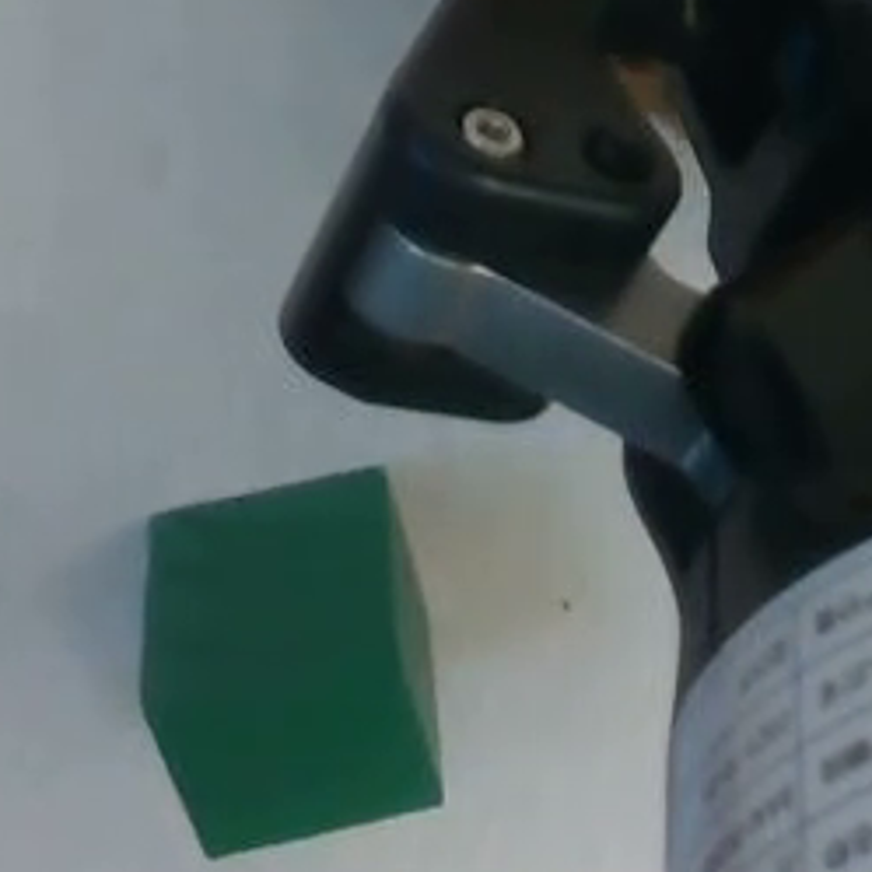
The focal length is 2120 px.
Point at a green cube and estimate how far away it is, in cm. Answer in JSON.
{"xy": [285, 646], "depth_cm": 41.1}
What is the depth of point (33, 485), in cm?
42.9
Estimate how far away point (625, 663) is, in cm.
49.5
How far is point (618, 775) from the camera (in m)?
0.52
